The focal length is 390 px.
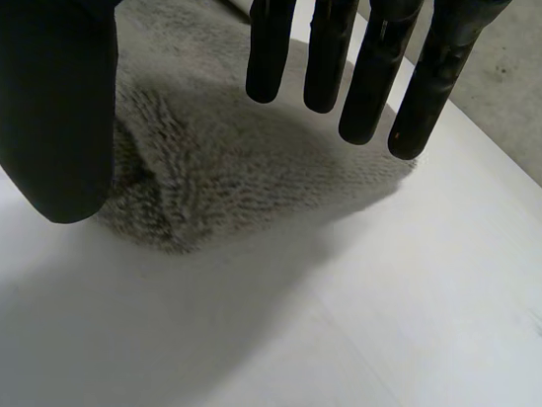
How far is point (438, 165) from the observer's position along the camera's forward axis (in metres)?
0.368

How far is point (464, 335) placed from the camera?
0.216m

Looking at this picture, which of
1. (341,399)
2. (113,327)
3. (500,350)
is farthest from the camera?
(500,350)

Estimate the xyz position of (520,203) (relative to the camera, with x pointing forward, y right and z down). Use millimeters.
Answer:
(443, 285, 1)

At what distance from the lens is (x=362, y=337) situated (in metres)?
0.173

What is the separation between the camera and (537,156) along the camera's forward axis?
22.29 inches

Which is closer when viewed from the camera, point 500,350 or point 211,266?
point 211,266

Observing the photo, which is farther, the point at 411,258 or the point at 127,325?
the point at 411,258

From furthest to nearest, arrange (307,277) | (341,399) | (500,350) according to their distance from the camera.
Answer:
1. (500,350)
2. (307,277)
3. (341,399)

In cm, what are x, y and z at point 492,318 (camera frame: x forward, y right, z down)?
(24.3, 13.7, 7.1)

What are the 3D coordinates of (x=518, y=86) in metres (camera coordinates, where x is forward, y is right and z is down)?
(0.559, 0.360, -0.170)

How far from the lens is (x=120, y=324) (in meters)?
0.121

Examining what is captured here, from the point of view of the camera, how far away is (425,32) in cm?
61.3

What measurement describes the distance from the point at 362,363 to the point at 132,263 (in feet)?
0.334

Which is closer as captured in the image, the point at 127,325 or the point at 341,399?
the point at 127,325

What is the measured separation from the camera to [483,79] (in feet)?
1.914

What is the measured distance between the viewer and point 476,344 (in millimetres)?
217

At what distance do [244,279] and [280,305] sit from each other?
0.018 metres

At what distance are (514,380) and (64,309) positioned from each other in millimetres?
228

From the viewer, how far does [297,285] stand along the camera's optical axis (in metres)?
0.171

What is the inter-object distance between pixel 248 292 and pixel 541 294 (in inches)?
10.65

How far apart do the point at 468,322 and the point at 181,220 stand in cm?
17.6

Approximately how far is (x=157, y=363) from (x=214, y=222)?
0.065 meters
